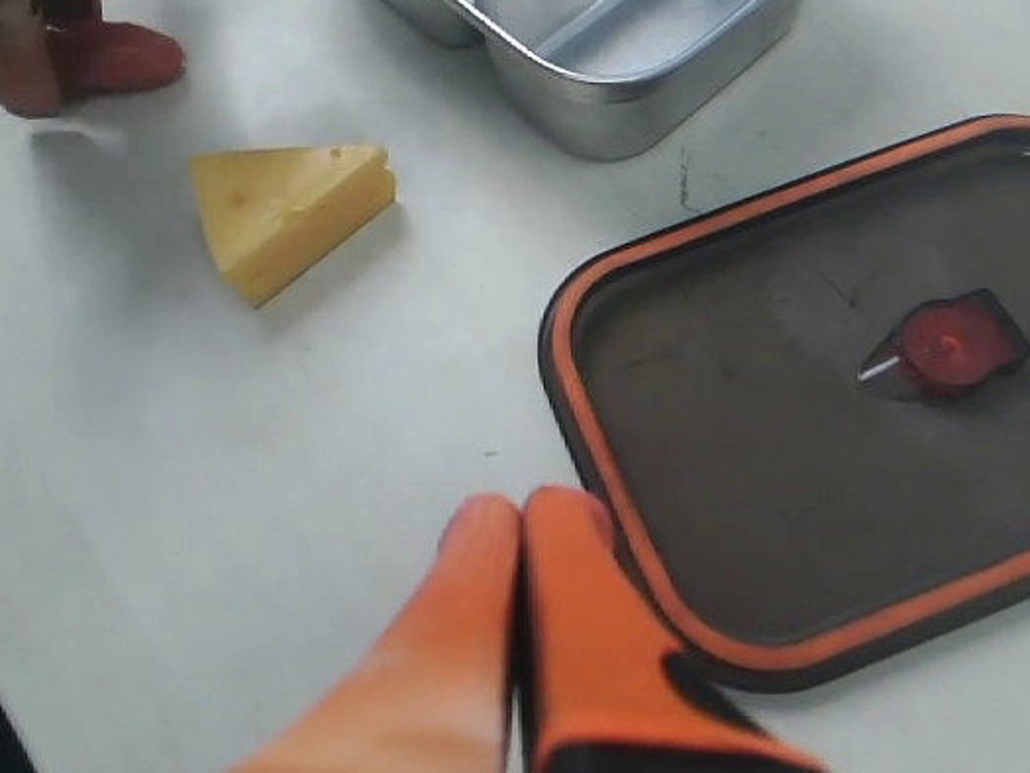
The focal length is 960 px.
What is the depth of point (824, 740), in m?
0.278
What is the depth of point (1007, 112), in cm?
37.4
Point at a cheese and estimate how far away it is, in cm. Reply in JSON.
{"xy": [289, 206], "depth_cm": 33.3}
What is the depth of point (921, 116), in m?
0.376
